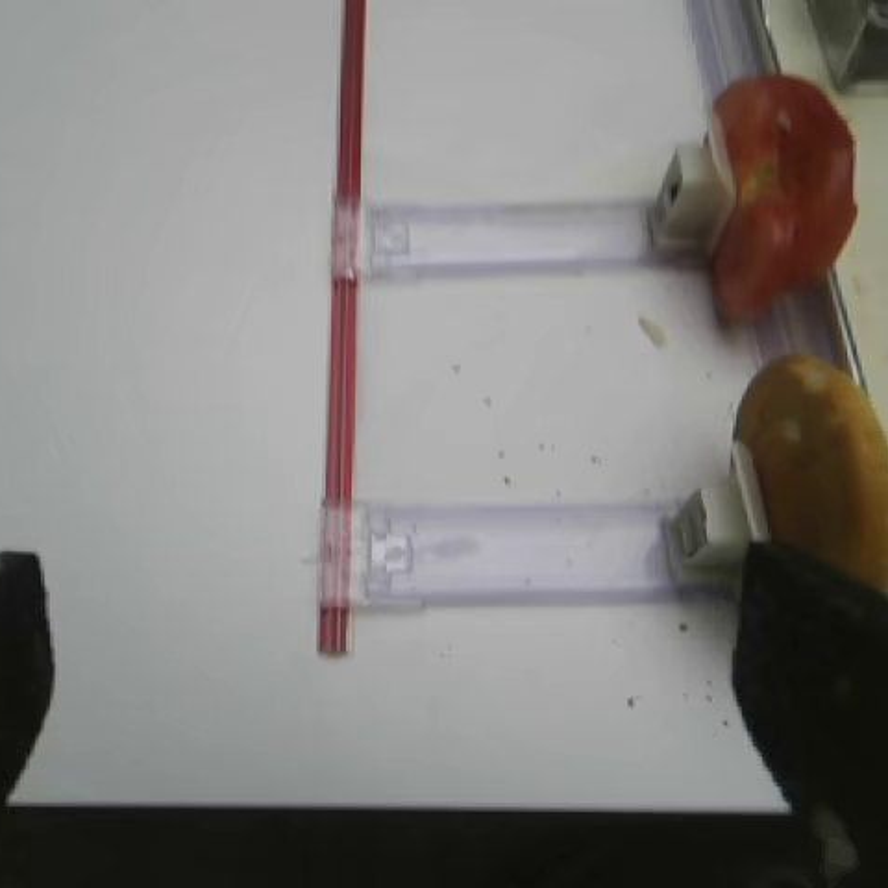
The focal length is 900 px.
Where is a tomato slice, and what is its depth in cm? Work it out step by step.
Pixel: (787, 139)
Edges: (783, 293), (786, 77)
Size in pixels = sqrt((786 - 783)^2 + (293 - 77)^2) = 216 px
Actual size: about 8.4 cm
Depth = focal length * actual size / size in pixels = 900 * 8.4 / 216 = 35.0 cm
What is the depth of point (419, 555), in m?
0.323
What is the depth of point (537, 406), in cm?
34.7
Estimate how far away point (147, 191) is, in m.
0.406
